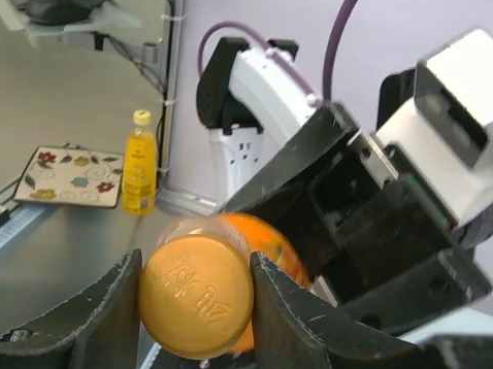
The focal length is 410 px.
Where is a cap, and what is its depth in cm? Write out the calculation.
Location: (194, 286)
Opposite edges: (195, 235), (195, 359)
Size in the image = 359 - 235 = 124 px
Actual size ≈ 3.9 cm
Depth = focal length × actual size / size in the image = 410 × 3.9 / 124 = 12.9 cm
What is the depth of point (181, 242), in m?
0.13
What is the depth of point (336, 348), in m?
0.06
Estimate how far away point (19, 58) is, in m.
0.97
